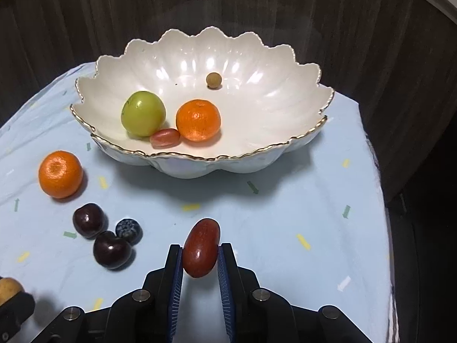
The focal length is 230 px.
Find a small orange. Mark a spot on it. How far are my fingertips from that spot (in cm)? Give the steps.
Where the fingertips would meet: at (201, 254), depth ≈ 12.9 cm
Small orange: at (197, 118), depth ≈ 21.3 cm
Forward = object depth − fingertip depth = 21.3 − 12.9 = 8.4 cm
Right of the fingertips ≈ -0.3 cm
Down from the fingertips ≈ -10.4 cm
Distance = √(forward² + right² + down²) = √(8.4² + (-0.3)² + (-10.4)²) = 13.4 cm
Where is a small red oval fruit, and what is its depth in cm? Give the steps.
Pixel: (199, 254)
Opposite edges: (184, 244), (217, 251)
Apparent span = √((217 − 184)² + (251 − 244)²) = 34 px
True span ≈ 1.8 cm
Depth = focal length × true span / apparent span = 230 × 1.8 / 34 = 12.2 cm
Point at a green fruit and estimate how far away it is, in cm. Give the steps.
Pixel: (143, 113)
Opposite edges: (129, 133), (156, 95)
Apparent span = √((156 − 129)² + (133 − 95)²) = 47 px
True span ≈ 4.6 cm
Depth = focal length × true span / apparent span = 230 × 4.6 / 47 = 22.5 cm
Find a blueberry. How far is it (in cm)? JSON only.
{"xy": [128, 229], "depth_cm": 17.5}
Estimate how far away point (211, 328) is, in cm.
13.9
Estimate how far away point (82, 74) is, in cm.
37.0
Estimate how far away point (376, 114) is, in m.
0.445
